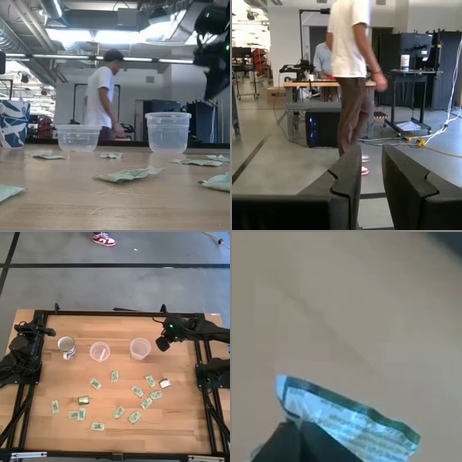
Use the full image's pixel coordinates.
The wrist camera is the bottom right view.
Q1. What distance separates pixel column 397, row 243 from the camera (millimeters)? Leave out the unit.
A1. 293

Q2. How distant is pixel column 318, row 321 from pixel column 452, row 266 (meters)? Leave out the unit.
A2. 0.104

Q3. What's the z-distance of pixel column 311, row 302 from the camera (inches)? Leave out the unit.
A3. 10.5

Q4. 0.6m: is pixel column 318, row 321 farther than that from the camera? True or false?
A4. False

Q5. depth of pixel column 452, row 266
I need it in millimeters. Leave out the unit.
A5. 297

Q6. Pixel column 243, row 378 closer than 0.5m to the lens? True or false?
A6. True

